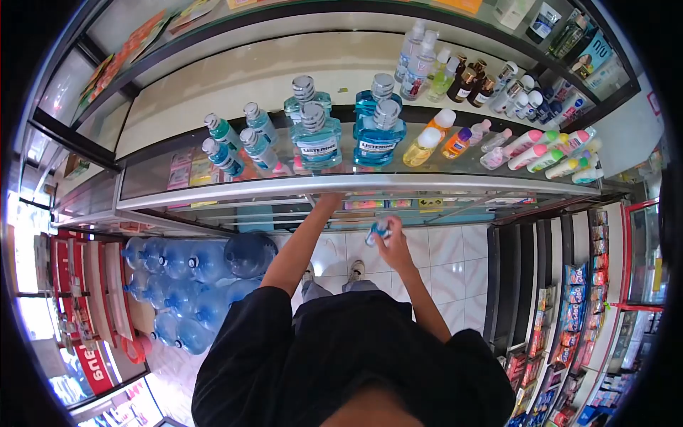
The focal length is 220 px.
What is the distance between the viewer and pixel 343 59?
39.5cm

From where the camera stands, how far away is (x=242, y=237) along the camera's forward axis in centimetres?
110.9

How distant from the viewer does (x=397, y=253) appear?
1.663 feet

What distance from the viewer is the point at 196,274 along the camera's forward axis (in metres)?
1.04

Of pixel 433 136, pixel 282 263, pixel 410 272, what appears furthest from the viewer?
pixel 410 272

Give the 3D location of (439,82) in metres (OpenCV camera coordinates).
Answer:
(0.187, -0.259, 0.328)

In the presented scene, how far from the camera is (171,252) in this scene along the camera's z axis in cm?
109.9

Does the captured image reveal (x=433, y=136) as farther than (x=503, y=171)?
No

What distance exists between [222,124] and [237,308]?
330mm

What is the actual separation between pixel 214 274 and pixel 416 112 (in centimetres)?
122.8

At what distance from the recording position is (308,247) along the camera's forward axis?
0.44 meters

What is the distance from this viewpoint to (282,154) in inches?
24.33

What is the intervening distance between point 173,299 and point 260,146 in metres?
1.25

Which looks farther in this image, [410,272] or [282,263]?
[410,272]

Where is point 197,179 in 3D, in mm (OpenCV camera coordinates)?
(-502, -137, 629)

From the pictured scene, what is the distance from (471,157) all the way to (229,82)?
61.1 centimetres

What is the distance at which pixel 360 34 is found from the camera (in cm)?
41.6

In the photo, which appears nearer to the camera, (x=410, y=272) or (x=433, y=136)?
(x=433, y=136)

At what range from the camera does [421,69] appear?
29.3 centimetres

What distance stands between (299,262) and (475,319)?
160.5cm

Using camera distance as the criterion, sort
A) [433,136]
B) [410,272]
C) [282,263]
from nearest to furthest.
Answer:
[433,136], [282,263], [410,272]

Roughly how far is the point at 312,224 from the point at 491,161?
0.42m

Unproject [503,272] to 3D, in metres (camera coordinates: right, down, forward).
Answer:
(1.143, 0.380, 1.199)
